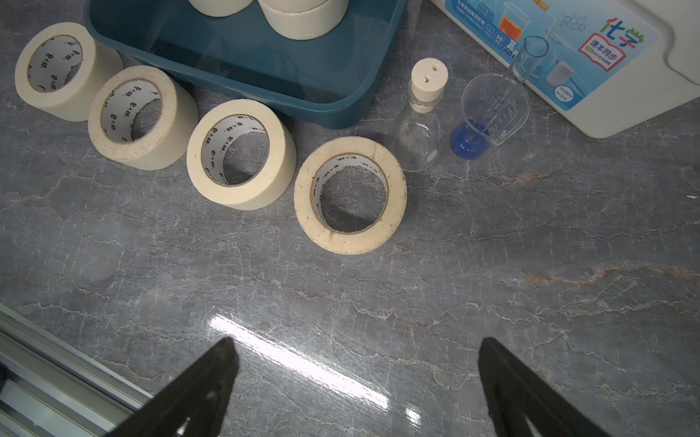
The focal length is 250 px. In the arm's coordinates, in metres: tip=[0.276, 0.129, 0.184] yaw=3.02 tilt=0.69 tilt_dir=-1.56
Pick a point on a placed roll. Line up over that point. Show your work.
Placed roll: at (343, 152)
Spot straight below the gripper: (374, 299)
Error right in the picture ~ -0.030 m
Error up in the picture ~ 0.143 m
Picture right, in the arm's axes = (cos(yaw), sin(yaw)) = (cos(3.02), sin(3.02)) = (-0.993, 0.121)
Picture up, in the arm's axes = (-sin(yaw), cos(yaw)) = (-0.121, -0.993)
Move = error right * picture right + error up * picture up = -0.030 * (-0.993, 0.121) + 0.143 * (-0.121, -0.993) = (0.012, -0.146) m
Goal = tip + move = (0.276, 0.129) + (0.012, -0.146) = (0.288, -0.017) m
Length of the move = sqrt(0.012**2 + (-0.146)**2) = 0.146 m
Lined up to begin with (within 0.02 m)? 0.146 >= 0.02, so no
